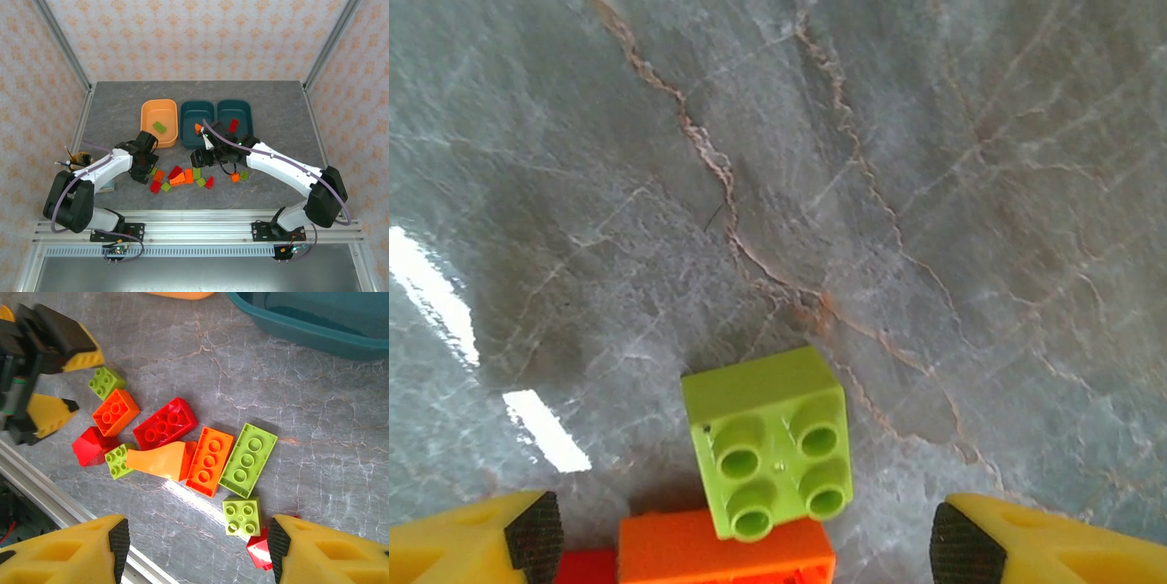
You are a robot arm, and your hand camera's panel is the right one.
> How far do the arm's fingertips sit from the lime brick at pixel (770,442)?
Looks like 17 millimetres.
